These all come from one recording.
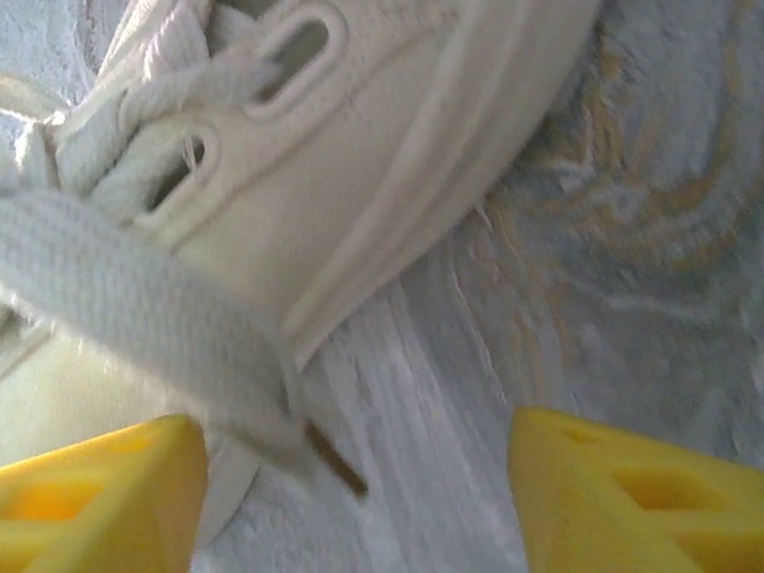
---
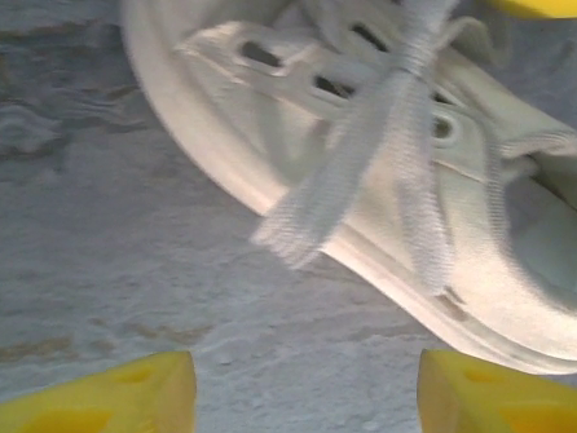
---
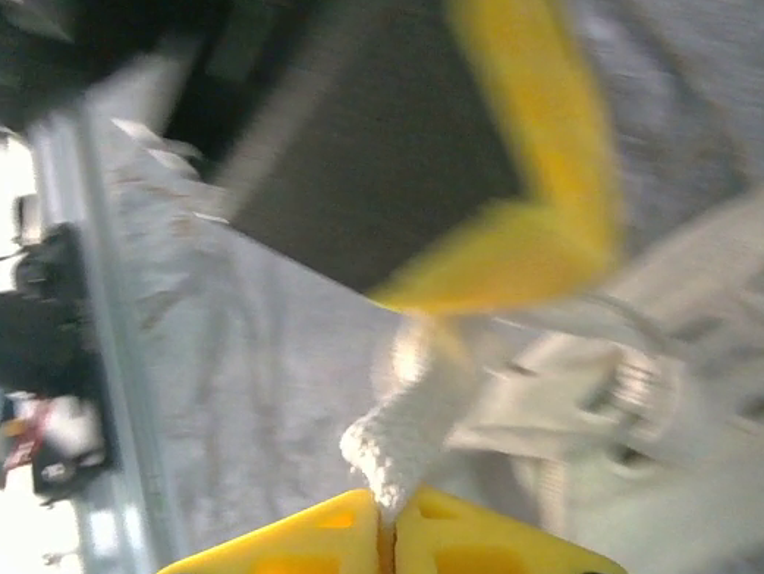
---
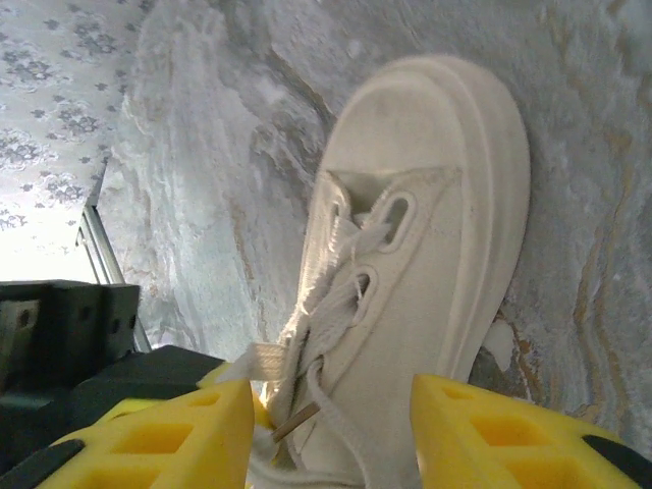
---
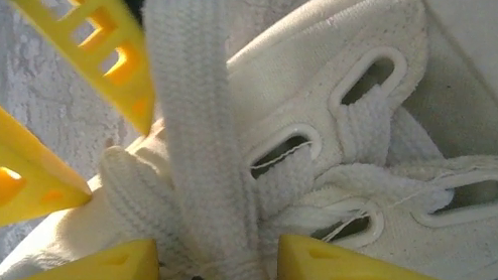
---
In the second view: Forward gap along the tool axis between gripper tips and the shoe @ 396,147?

About 7.5 centimeters

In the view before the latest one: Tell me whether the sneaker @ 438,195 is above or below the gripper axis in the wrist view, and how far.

2.8 centimeters up

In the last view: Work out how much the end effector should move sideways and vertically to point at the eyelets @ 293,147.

2.0 centimeters to the right, 1.9 centimeters up

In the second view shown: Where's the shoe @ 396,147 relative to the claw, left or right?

Right

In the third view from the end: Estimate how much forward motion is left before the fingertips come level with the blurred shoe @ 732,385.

About 5.4 centimeters

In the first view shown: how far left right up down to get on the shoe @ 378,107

0.4 centimeters to the right, 4.8 centimeters up

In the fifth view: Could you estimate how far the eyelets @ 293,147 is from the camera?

About 10.2 centimeters

